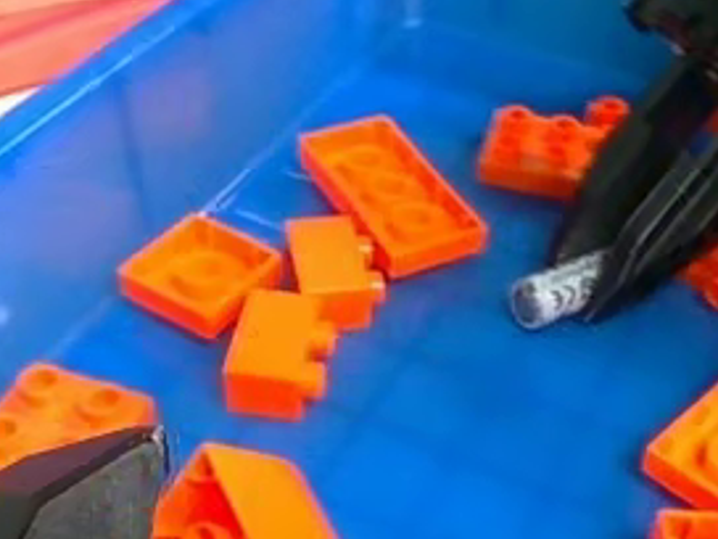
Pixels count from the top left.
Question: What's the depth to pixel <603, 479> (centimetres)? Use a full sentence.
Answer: From the viewpoint of this photo, pixel <603, 479> is 23.8cm away.

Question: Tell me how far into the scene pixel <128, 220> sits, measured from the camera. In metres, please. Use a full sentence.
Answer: The distance between the lens and pixel <128, 220> is 0.280m.

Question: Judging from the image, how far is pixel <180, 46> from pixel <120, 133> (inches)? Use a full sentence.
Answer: The Euclidean distance from pixel <180, 46> to pixel <120, 133> measures 1.2in.

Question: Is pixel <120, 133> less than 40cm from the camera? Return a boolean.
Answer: True

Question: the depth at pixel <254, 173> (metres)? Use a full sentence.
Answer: The estimated depth of pixel <254, 173> from the camera is 0.325m.

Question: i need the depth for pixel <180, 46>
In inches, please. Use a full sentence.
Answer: The range from the camera to pixel <180, 46> is 11.1in.

